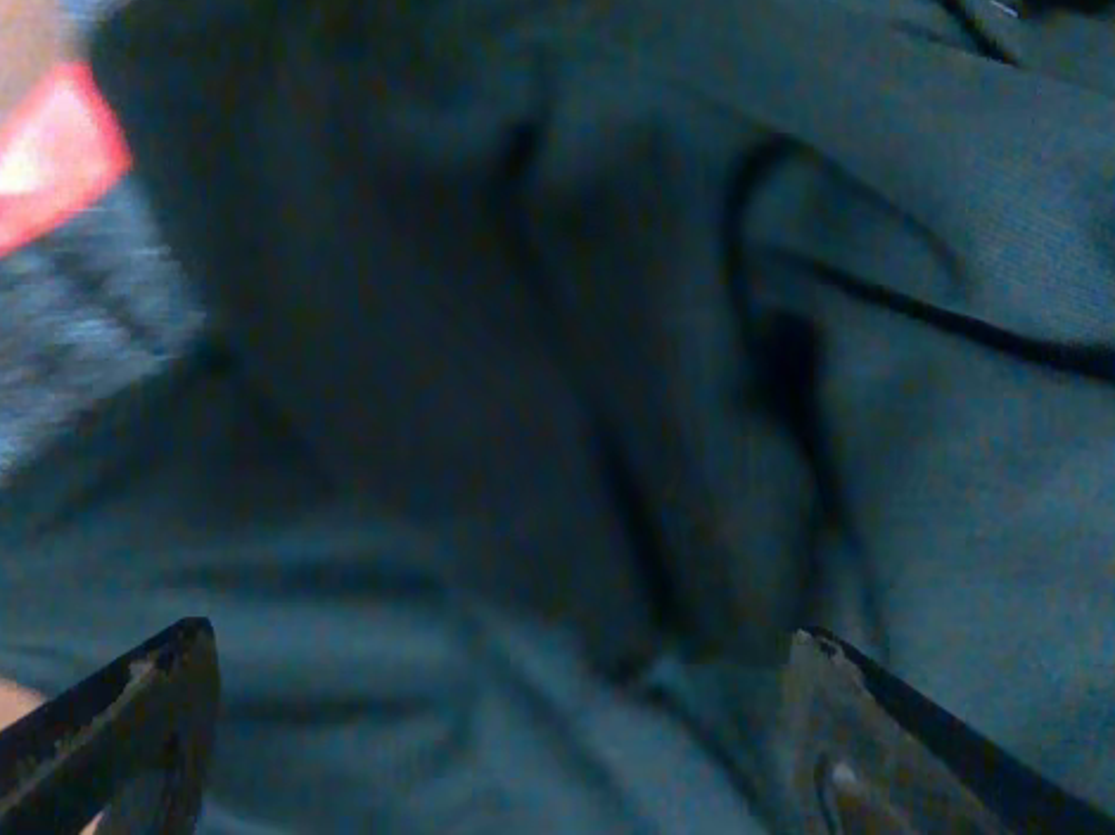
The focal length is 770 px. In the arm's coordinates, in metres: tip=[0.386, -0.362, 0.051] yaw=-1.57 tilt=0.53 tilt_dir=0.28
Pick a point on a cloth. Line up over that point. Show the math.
Cloth: at (729, 281)
Going straight down, the gripper lands at: (541, 620)
Offset right in the picture ≈ 0.033 m
Offset up in the picture ≈ 0.060 m
Picture right, in the arm's axes = (cos(yaw), sin(yaw)) = (cos(-1.57), sin(-1.57)) = (0.001, -1.000)
Picture up, in the arm's axes = (-sin(yaw), cos(yaw)) = (1.000, 0.001)
Move = offset right × picture right + offset up × picture up = 0.033 × (0.001, -1.000) + 0.060 × (1.000, 0.001) = (0.060, -0.033) m
Target = tip + move = (0.386, -0.362) + (0.060, -0.033) = (0.446, -0.395) m
Distance to move = √(0.060² + (-0.033)²) = 0.068 m
Lined up already (within 0.02 m)? 0.068 ≥ 0.02, so no
